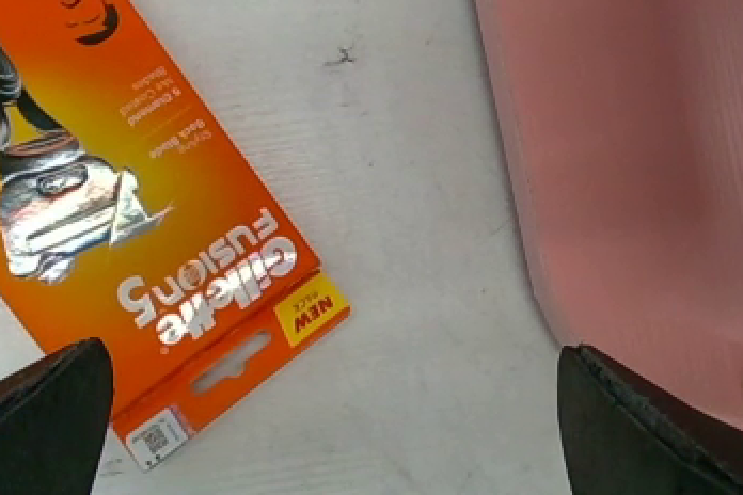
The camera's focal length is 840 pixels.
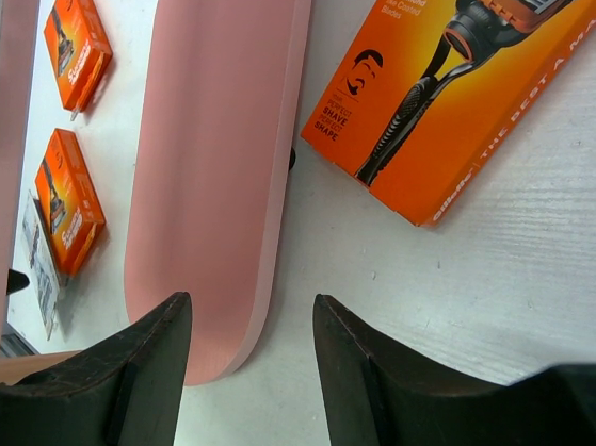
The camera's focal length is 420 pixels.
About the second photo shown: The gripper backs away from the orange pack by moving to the right.
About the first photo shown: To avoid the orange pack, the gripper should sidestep right.
